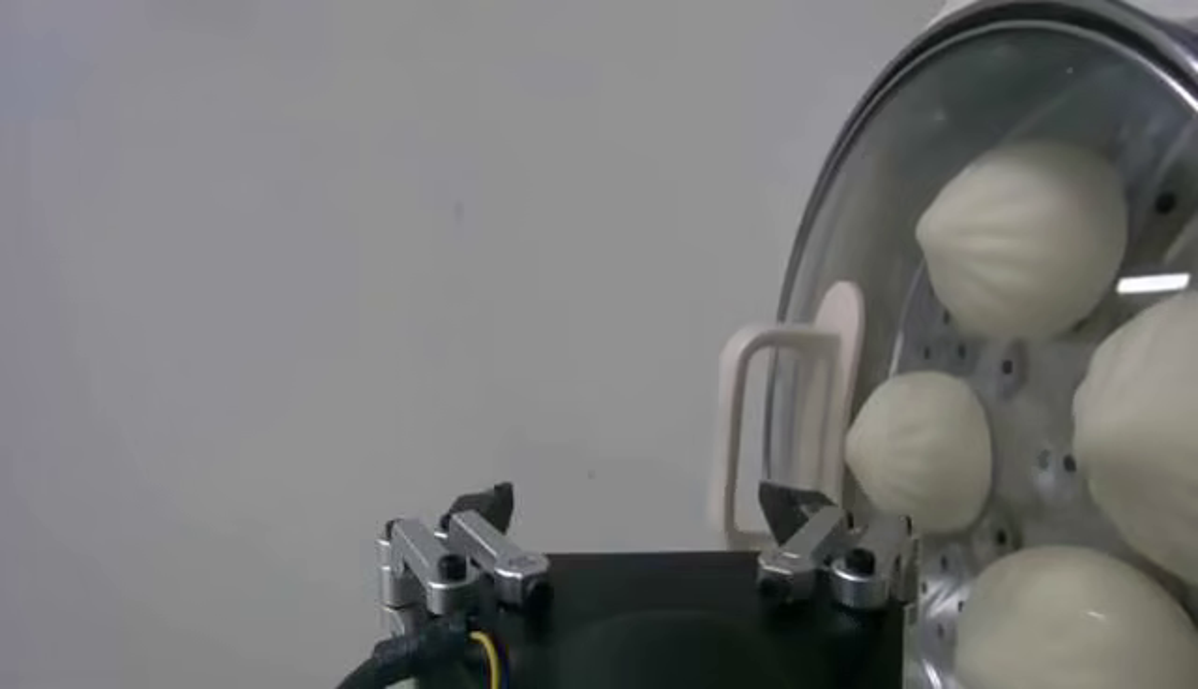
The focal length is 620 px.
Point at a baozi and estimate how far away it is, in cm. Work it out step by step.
Location: (1021, 231)
Endpoints: (999, 147), (1057, 331)
Size in pixels = sqrt((1057 - 999)^2 + (331 - 147)^2) = 193 px
Real size: about 7.4 cm
Depth = focal length * real size / size in pixels = 620 * 7.4 / 193 = 23.8 cm
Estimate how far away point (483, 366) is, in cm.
55.1
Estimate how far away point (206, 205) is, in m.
0.544
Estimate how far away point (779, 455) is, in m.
0.360
